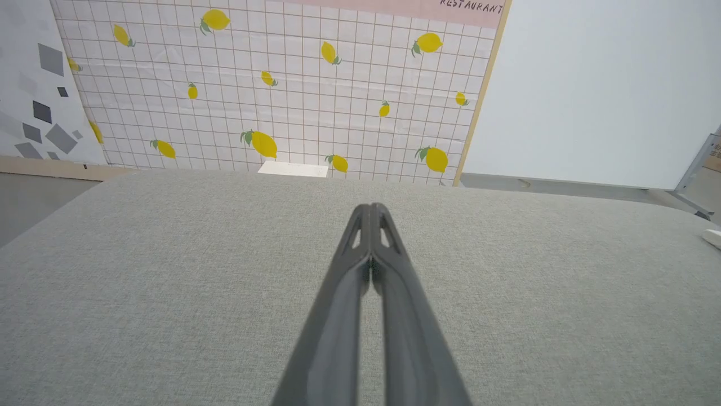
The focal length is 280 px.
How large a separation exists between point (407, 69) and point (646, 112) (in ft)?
3.486

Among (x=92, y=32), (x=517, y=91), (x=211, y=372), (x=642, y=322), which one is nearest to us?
(x=211, y=372)

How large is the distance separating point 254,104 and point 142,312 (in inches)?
30.41

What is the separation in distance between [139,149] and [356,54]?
2.700ft

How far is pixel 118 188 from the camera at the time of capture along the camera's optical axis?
0.397 m

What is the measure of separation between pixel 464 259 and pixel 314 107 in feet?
2.374

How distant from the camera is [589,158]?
118.3cm

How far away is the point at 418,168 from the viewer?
99.4 cm

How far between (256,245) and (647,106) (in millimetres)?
1545

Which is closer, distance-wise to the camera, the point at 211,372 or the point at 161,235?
the point at 211,372

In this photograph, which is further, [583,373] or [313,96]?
[313,96]

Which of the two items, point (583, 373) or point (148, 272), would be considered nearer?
point (583, 373)

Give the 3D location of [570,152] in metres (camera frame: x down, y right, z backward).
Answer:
(-0.177, 0.910, -1.168)

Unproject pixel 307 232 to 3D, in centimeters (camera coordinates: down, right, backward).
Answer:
(4.6, -6.0, -32.8)

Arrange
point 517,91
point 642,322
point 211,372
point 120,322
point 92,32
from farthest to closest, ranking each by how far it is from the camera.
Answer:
1. point 517,91
2. point 92,32
3. point 642,322
4. point 120,322
5. point 211,372

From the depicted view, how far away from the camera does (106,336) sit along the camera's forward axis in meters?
0.204

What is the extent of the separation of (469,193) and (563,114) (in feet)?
3.098

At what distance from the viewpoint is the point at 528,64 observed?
3.231 feet

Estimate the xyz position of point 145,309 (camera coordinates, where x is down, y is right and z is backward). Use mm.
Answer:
(98, -180, -227)

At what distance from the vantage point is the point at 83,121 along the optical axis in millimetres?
896

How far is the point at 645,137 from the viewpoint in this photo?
1.130 m

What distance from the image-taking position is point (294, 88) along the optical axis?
0.854 m

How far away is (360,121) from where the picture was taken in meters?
0.908
